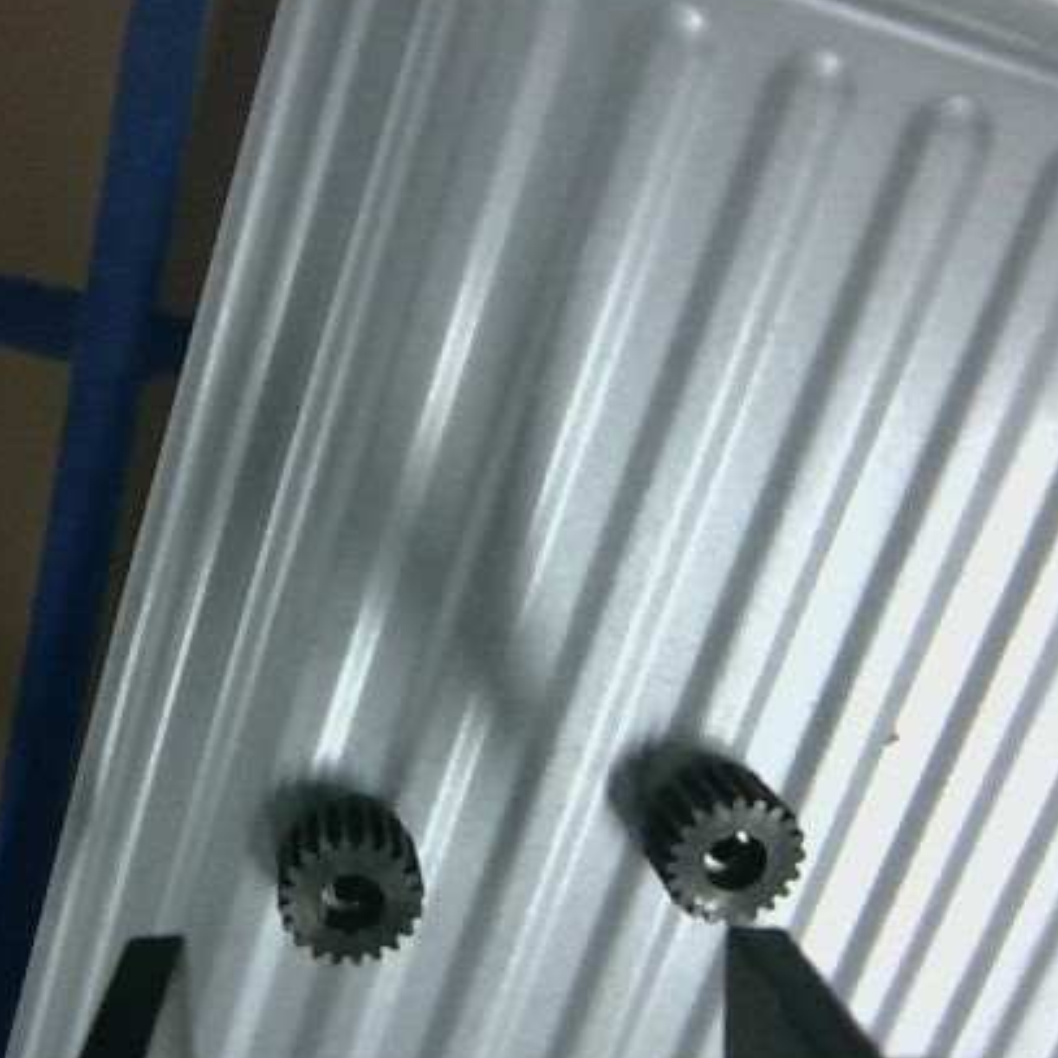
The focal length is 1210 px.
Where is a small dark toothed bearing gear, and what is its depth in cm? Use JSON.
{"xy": [349, 874], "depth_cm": 17.8}
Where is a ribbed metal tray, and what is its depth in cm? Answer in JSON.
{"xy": [690, 354], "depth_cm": 17.1}
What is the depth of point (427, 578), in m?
0.18
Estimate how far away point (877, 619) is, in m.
0.18
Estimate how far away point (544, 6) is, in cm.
15.9
